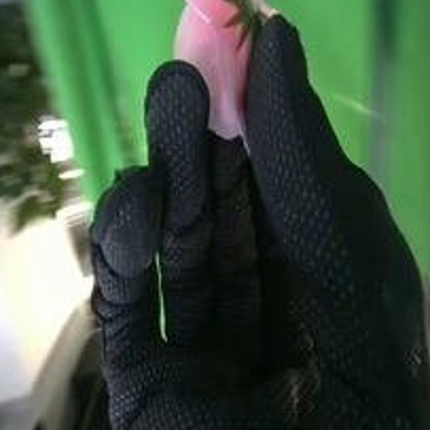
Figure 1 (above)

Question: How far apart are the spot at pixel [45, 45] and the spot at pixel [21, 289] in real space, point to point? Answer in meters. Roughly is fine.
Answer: 2.16

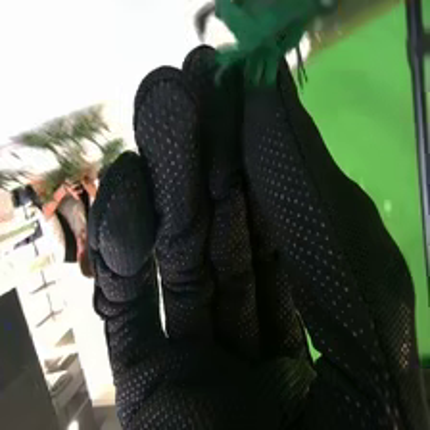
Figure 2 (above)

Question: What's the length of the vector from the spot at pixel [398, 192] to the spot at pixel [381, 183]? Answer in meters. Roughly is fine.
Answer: 0.09

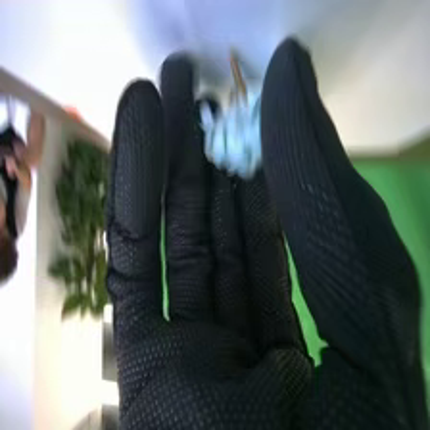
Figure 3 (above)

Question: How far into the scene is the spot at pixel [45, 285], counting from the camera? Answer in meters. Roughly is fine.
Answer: 2.38

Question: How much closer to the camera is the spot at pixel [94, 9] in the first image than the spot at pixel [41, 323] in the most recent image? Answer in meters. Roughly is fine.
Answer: 1.27

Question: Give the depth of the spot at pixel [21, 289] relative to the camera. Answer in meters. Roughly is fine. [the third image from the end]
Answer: 2.56

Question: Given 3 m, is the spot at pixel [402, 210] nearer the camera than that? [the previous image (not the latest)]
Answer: Yep.

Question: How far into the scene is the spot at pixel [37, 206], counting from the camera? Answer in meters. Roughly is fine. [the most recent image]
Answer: 2.31

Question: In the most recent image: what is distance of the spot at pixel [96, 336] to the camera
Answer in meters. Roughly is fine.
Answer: 3.00

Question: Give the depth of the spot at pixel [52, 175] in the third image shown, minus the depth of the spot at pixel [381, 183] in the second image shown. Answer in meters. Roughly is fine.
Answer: 1.34

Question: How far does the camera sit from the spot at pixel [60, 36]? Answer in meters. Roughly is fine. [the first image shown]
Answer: 1.06

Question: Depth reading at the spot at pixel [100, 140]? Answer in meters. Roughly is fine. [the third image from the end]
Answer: 1.17

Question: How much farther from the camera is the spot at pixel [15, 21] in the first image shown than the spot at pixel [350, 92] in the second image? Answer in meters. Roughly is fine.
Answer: 1.17

